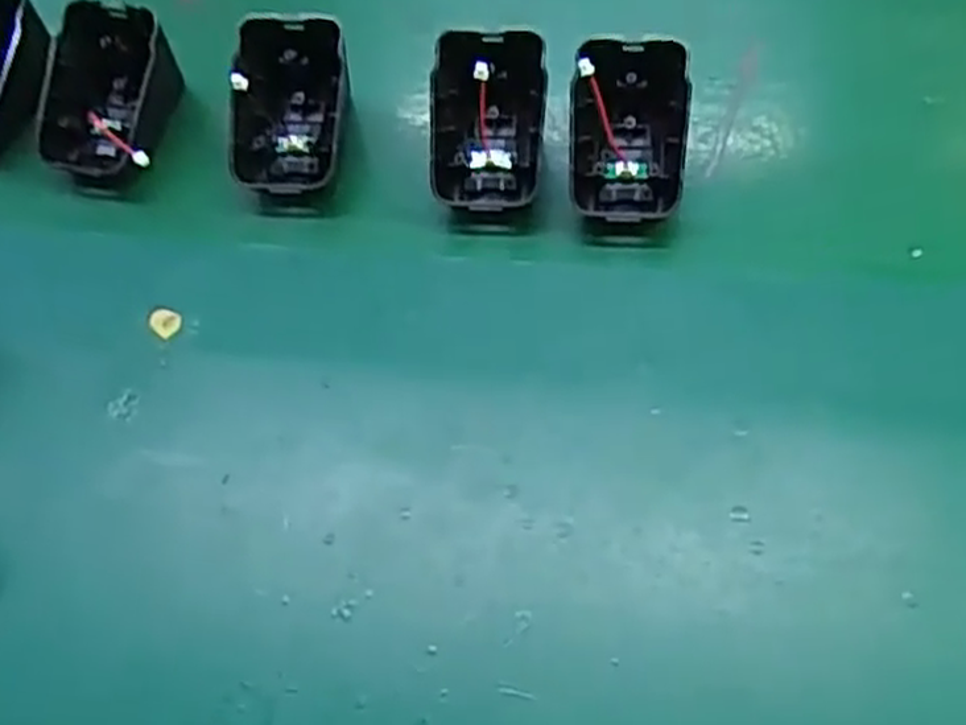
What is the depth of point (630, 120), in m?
0.356
